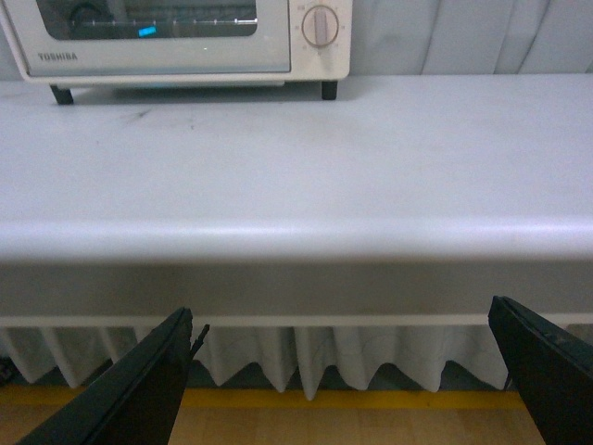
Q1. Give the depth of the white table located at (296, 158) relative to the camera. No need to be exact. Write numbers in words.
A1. thirty-four centimetres

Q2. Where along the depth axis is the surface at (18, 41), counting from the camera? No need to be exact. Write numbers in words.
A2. forty centimetres

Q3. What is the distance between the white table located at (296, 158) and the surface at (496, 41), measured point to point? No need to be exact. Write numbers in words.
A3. forty-three centimetres

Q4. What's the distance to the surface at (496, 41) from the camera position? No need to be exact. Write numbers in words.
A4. fifty-five centimetres

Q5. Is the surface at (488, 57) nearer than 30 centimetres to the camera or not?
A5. no

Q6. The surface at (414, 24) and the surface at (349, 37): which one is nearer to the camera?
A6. the surface at (349, 37)

